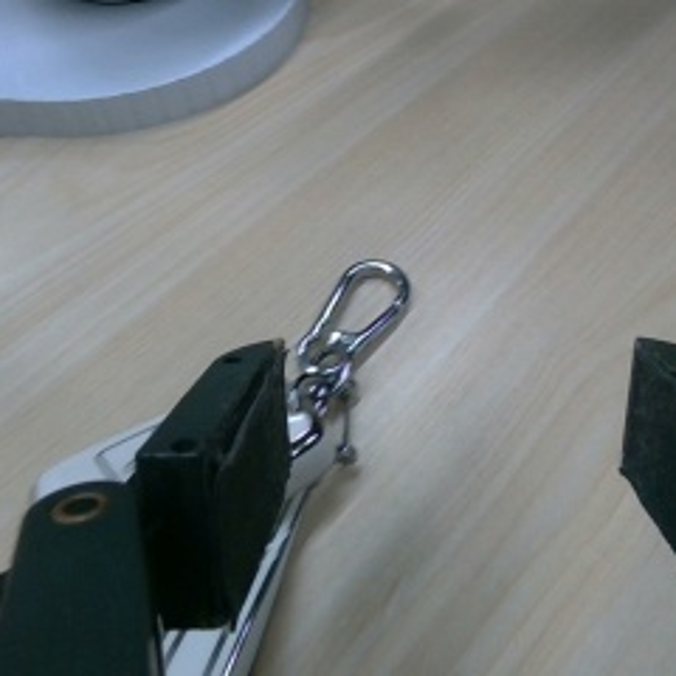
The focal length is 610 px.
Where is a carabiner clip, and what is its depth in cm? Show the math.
Location: (333, 347)
Opposite edges: (327, 303), (380, 340)
Span in the image = sqrt((380 - 327)^2 + (340 - 303)^2) = 65 px
Actual span ≈ 2.0 cm
Depth = focal length * actual span / span in the image = 610 * 2.0 / 65 = 18.8 cm
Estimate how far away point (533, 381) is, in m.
0.177
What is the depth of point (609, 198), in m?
0.220
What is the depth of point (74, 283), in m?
0.190
